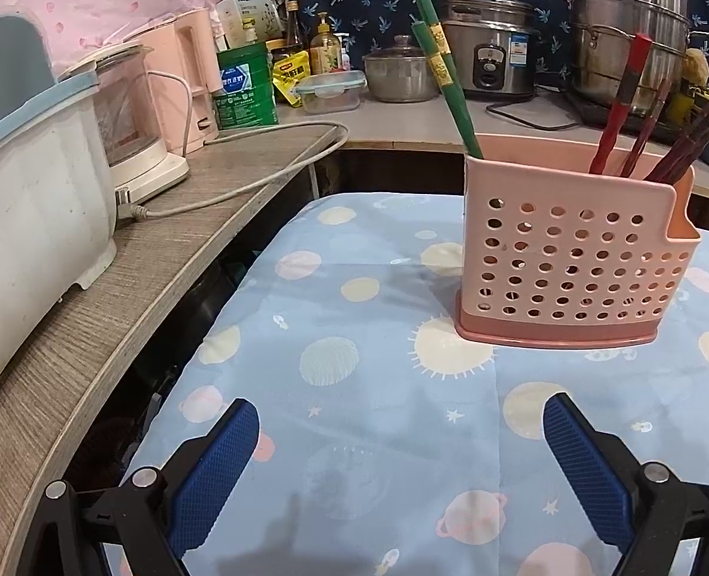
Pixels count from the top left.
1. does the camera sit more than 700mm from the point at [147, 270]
No.
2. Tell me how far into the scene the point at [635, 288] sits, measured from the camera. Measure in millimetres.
Roughly 213mm.
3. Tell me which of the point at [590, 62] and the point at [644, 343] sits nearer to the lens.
The point at [644, 343].
